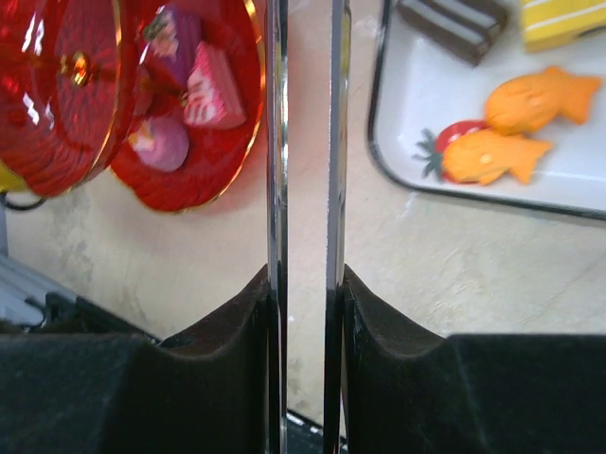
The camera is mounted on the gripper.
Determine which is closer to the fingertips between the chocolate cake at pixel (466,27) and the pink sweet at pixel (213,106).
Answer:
the chocolate cake
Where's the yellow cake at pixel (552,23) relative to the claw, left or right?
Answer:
right
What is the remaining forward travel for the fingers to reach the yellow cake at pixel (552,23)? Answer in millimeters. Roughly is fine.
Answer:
136mm
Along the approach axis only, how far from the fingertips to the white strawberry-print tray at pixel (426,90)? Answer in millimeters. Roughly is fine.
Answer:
164mm
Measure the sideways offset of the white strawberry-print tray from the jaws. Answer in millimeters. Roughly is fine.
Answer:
85mm to the right
